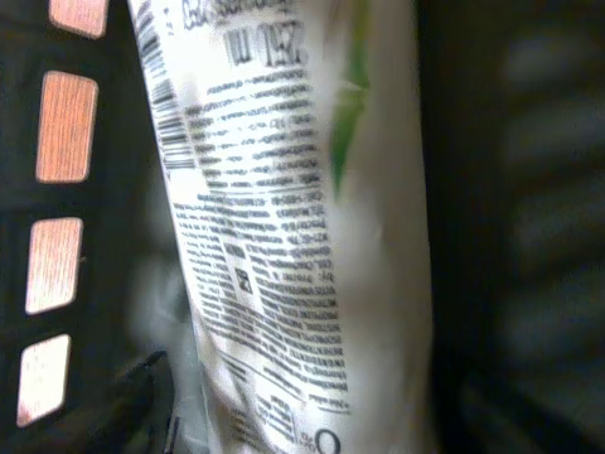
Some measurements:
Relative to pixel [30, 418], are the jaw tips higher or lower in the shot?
higher
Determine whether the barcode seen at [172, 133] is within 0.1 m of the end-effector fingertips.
yes
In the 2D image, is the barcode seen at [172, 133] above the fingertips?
yes
